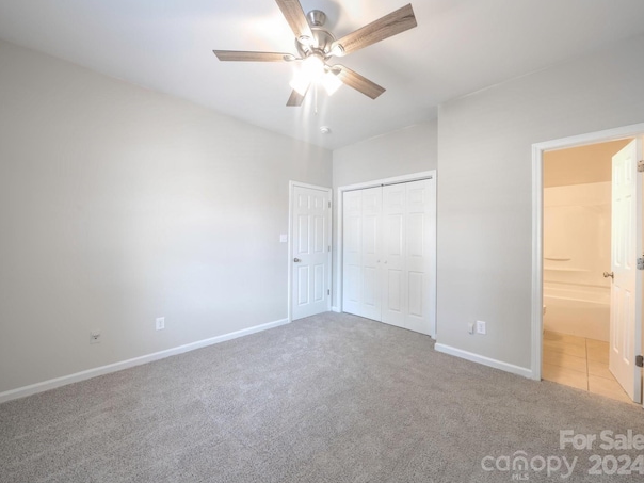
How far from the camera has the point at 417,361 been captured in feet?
8.53

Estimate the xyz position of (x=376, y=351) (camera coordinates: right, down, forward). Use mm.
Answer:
(610, 1200, 2841)

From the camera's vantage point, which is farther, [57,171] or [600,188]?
[600,188]

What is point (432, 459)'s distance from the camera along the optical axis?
1447 mm

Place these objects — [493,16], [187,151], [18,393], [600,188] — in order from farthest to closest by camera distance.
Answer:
1. [600,188]
2. [187,151]
3. [18,393]
4. [493,16]

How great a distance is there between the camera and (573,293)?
12.1 ft

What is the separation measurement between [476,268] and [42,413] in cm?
369

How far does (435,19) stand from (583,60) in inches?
53.6

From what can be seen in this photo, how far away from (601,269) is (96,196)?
625cm

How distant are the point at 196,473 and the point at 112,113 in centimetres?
290

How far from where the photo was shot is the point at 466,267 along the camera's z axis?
2.62 metres

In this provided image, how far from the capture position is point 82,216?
229 centimetres

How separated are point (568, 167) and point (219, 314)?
5.27 m

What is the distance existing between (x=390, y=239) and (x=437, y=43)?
2.31 metres

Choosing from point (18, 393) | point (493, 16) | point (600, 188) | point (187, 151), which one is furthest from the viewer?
point (600, 188)

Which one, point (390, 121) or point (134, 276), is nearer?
point (134, 276)

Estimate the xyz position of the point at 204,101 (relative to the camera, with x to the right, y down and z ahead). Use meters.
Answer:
(-1.28, -1.53, 2.83)

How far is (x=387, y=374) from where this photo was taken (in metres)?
2.35

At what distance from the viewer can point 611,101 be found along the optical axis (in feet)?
6.14

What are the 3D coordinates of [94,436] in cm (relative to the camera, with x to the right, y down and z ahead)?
(-141, 121, 167)

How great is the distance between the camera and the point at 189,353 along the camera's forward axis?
9.27ft

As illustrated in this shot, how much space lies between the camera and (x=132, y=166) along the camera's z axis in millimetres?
2523
